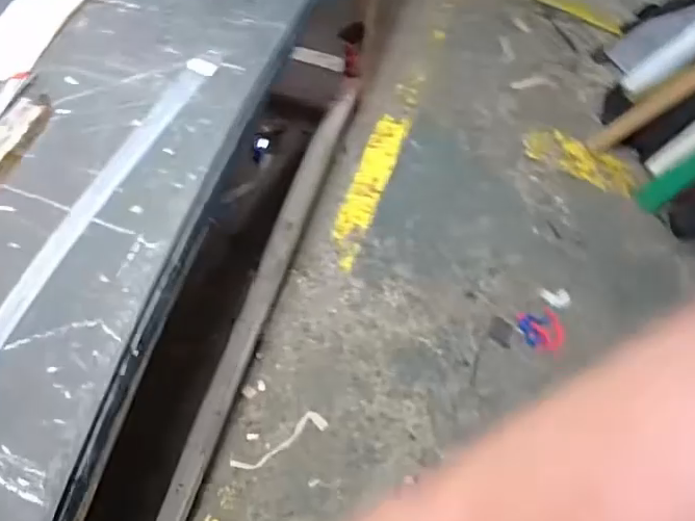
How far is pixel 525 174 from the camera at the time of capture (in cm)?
172.9

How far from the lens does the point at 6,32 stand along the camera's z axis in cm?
72.9

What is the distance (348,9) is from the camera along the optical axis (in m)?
1.477

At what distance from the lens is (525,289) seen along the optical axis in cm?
163.5

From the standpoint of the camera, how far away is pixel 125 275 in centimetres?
61.6

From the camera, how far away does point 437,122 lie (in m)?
1.762

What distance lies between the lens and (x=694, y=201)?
166.2 cm

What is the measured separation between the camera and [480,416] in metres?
1.469

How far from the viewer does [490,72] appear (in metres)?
1.875
